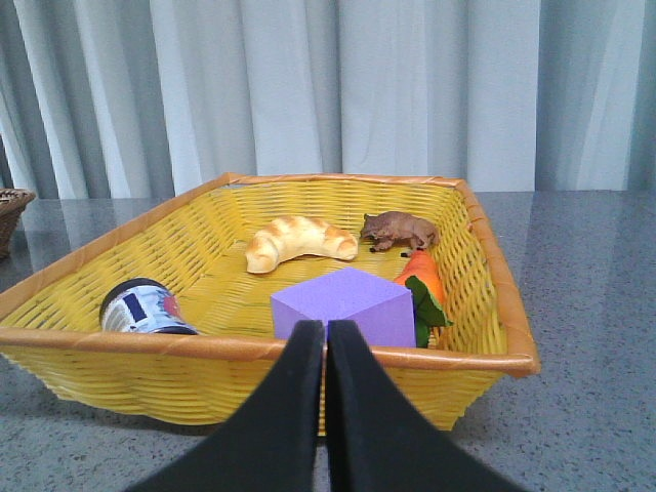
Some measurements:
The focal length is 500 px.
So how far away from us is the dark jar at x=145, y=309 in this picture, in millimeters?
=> 303 mm, roughly.
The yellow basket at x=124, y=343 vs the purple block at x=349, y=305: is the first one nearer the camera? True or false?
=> true
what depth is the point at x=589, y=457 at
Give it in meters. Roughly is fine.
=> The camera is 0.26 m from the point at x=589, y=457.
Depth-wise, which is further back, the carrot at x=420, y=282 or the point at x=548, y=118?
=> The point at x=548, y=118, it's more distant.
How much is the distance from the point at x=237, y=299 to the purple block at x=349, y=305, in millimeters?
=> 181 mm or so.
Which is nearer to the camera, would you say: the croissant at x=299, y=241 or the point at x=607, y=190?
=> The croissant at x=299, y=241 is closer to the camera.
